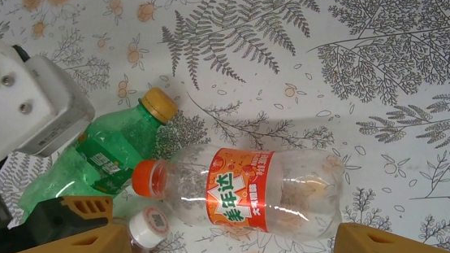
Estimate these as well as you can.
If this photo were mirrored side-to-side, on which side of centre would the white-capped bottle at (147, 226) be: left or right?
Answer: Right.
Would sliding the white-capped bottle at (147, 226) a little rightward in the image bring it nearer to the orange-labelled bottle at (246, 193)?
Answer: Yes.
